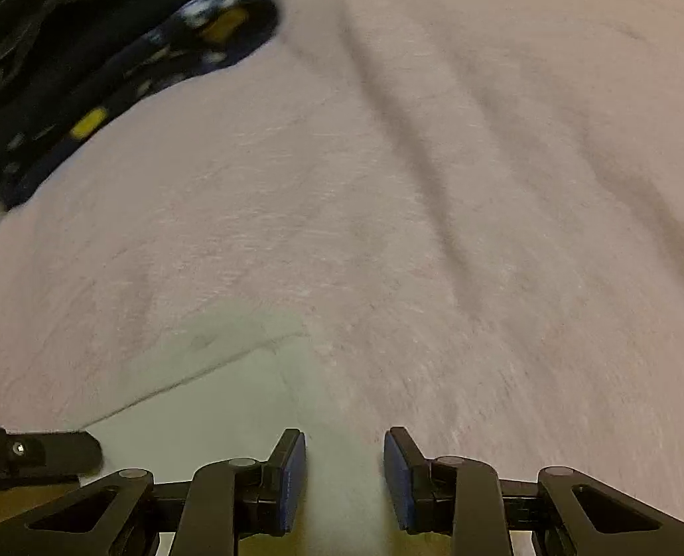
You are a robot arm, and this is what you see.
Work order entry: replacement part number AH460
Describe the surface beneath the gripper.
It is a soft, wrinkled, pale pinkish fabric with a pale green area near the bottom.
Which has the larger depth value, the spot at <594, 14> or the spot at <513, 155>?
The spot at <594, 14>.
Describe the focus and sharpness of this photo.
Somewhat soft and grainy
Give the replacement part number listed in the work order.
AH460
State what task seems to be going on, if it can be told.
Unclear; perhaps handling fabric
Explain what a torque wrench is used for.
It is used to tighten a bolt or nut to a specific torque.
